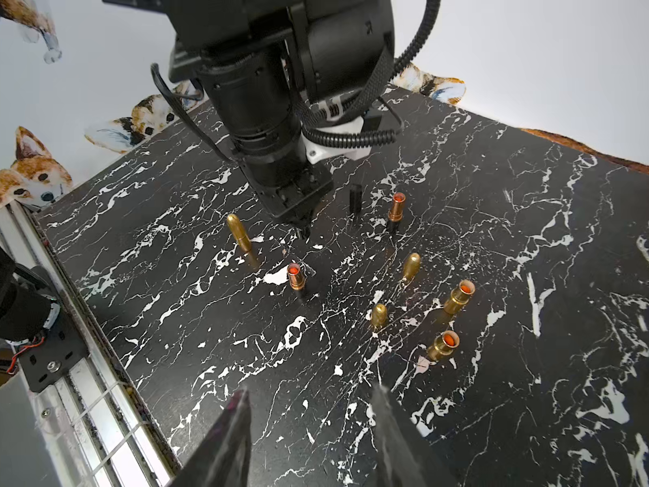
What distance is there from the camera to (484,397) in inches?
11.96

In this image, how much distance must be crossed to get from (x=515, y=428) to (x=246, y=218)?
432 mm

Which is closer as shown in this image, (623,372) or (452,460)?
(452,460)

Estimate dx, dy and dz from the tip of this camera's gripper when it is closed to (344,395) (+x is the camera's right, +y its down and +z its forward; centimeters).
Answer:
(2.6, 11.2, 21.9)

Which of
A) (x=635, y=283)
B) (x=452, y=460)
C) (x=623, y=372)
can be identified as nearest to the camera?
(x=452, y=460)

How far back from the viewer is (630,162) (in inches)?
18.04

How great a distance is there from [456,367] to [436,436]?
7.2 cm

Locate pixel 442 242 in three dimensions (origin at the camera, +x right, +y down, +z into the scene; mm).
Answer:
(172, -1, 407)

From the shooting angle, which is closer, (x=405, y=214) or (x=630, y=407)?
(x=630, y=407)

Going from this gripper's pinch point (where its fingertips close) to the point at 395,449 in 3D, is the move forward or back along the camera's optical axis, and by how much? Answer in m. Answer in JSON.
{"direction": "back", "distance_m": 0.019}

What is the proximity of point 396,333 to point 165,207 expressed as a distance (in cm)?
43.8

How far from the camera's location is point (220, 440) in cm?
6.7

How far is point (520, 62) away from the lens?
1.547 ft

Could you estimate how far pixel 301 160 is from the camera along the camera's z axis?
23.6 centimetres

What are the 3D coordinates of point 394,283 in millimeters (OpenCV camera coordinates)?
(96, 51, 380)

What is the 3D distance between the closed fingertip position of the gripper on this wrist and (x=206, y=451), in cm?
4.0

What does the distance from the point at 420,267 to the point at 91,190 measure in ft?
2.065

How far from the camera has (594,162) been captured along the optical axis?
0.458 m

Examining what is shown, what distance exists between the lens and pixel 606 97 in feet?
1.417

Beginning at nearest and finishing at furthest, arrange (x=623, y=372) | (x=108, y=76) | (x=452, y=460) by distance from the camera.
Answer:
(x=452, y=460) → (x=623, y=372) → (x=108, y=76)

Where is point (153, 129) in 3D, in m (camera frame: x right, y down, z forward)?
(-0.423, -0.262, 0.658)

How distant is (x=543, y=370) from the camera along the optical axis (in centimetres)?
31.3

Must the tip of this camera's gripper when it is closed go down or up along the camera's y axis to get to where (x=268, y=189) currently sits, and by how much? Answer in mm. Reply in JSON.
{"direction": "up", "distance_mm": 96}

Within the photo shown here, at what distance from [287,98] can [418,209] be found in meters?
0.311

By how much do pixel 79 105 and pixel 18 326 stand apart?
1.398 ft

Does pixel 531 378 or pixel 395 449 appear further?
pixel 531 378

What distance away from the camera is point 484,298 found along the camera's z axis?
359mm
